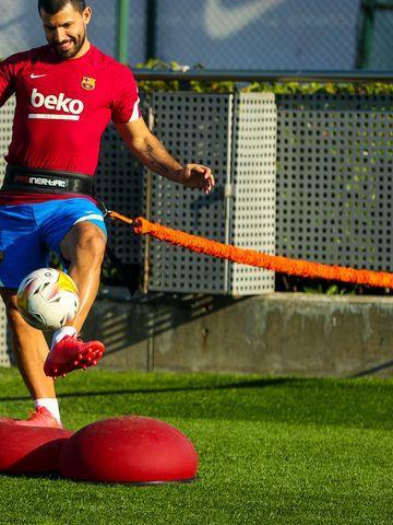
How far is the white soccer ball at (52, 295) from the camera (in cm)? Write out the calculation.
Endpoints: (45, 267), (45, 331)
Actual size ~ 27.2 cm
Size in the image = 331 - 267 = 64 px
Focal length ~ 3460 px
Distance = focal length * actual size / size in the image = 3460 * 27.2 / 64 = 1470.5 cm
